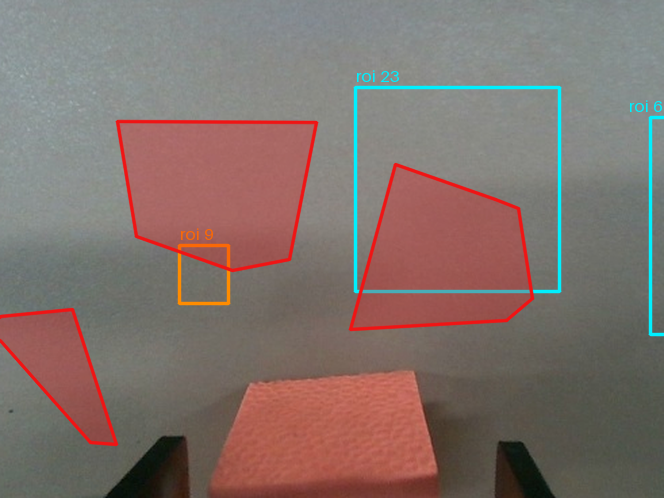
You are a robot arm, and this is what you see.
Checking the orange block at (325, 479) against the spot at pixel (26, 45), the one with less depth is the orange block at (325, 479).
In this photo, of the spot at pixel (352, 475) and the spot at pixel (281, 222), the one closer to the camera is the spot at pixel (352, 475).
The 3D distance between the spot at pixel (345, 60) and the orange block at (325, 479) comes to 121 mm.
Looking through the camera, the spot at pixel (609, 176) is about 167 mm away.
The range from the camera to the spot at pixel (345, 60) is 164 mm.
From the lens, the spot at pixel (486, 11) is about 159 mm away.
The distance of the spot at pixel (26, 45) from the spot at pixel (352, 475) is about 157 mm.
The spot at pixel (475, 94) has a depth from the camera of 164 mm.
